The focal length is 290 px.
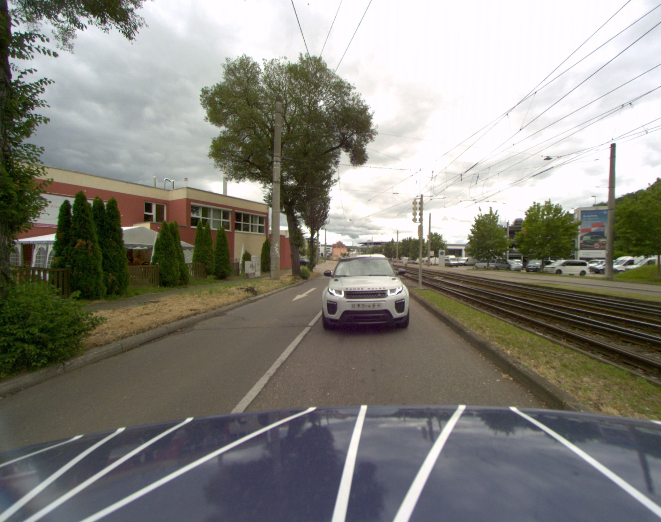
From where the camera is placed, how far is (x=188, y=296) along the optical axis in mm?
11657

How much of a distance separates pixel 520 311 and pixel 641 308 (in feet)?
13.5

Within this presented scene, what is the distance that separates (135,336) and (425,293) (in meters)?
10.4

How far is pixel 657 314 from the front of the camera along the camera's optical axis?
8147 mm

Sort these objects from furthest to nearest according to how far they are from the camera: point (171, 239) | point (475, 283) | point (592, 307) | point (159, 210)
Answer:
1. point (159, 210)
2. point (475, 283)
3. point (171, 239)
4. point (592, 307)

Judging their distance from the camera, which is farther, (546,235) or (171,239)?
(546,235)

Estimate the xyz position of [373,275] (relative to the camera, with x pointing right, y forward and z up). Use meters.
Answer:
(1.22, 7.73, -0.39)

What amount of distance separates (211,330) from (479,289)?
541 inches

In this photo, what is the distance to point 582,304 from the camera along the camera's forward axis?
952cm

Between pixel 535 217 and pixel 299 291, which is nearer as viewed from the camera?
pixel 299 291

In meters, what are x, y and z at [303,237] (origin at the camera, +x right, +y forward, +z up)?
(-1.78, 21.04, 1.65)

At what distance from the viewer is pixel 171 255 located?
14.3m

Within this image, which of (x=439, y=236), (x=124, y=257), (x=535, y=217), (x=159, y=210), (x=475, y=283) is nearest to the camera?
(x=124, y=257)

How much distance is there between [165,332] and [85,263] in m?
5.39

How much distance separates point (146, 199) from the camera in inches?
975

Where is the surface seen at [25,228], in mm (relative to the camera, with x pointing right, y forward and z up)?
(-4035, 4433, 435)

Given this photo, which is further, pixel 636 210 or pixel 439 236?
pixel 439 236

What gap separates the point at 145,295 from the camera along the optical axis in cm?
1263

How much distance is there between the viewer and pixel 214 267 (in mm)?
18054

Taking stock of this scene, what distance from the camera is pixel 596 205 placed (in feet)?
151

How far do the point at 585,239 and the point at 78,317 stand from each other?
65170mm

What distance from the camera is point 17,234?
4408mm

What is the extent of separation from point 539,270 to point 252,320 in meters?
35.1
